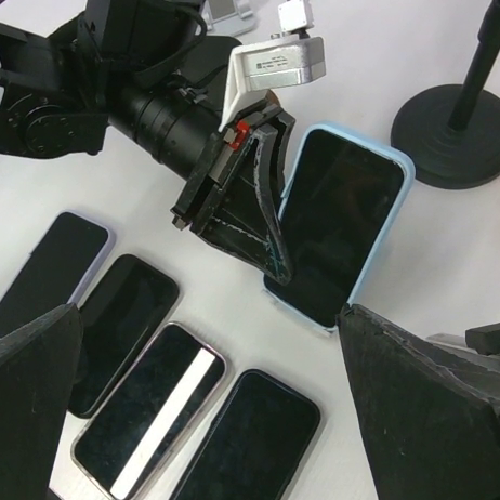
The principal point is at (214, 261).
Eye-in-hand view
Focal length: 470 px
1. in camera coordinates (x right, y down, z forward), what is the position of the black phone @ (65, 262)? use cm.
(-15.1, 0.1, 47.3)
